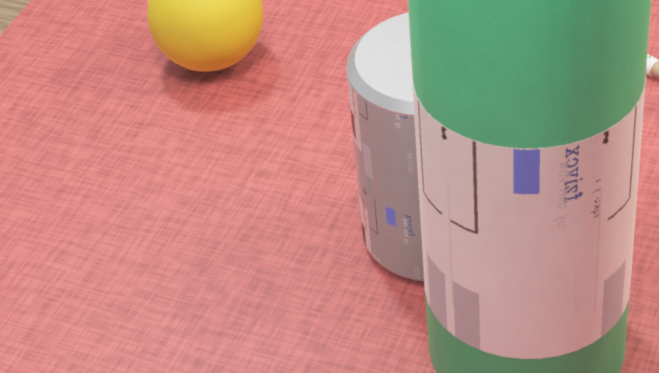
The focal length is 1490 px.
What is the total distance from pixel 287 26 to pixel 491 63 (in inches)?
14.27

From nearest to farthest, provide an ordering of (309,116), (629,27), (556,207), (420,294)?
(629,27) < (556,207) < (420,294) < (309,116)

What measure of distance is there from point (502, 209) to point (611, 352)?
0.112 meters

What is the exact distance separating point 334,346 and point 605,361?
0.124 meters

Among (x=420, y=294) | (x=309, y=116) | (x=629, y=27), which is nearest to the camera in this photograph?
(x=629, y=27)

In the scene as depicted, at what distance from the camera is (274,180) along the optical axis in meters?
0.765

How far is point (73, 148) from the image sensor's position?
2.617 feet

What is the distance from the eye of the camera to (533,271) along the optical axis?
57.7 cm

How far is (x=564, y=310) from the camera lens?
1.948 ft

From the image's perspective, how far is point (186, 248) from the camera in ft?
2.408

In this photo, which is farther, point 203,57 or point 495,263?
point 203,57

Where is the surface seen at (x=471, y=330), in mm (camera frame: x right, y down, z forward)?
(58, 59, 613)

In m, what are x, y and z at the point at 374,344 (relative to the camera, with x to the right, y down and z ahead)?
(0.021, 0.072, 0.678)

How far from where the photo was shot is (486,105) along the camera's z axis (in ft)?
1.725

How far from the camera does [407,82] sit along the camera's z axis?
2.098 feet

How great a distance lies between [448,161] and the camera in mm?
557

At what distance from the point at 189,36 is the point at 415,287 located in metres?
0.196

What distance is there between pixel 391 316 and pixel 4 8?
146.8 cm

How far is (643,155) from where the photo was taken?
2.480 ft

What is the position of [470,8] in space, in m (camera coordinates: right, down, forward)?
(0.047, -0.060, 0.501)

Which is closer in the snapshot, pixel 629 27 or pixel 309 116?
pixel 629 27

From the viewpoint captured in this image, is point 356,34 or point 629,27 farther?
point 356,34

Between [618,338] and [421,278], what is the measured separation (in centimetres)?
10.4
